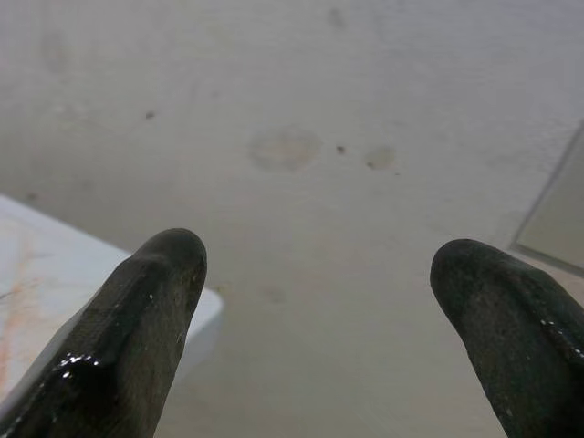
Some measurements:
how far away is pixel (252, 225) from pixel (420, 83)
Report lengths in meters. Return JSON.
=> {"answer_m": 0.232}
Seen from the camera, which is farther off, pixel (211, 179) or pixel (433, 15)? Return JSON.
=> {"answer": "pixel (211, 179)"}
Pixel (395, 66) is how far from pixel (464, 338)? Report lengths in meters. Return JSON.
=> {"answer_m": 0.319}
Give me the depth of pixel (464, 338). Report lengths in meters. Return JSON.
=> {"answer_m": 0.087}
